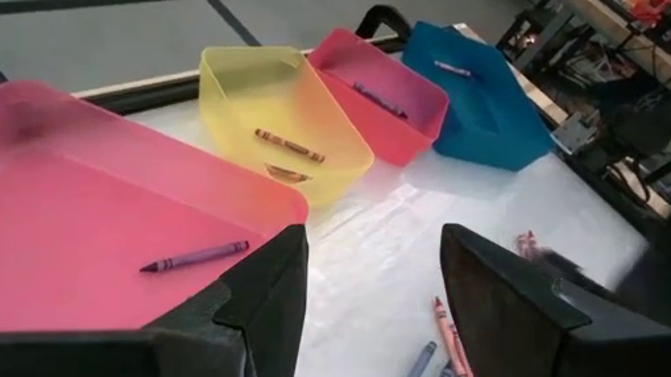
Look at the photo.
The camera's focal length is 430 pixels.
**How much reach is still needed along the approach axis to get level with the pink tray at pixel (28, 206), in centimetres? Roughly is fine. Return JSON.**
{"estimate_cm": 21}

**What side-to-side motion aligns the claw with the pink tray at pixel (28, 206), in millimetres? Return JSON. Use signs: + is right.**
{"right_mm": -257}

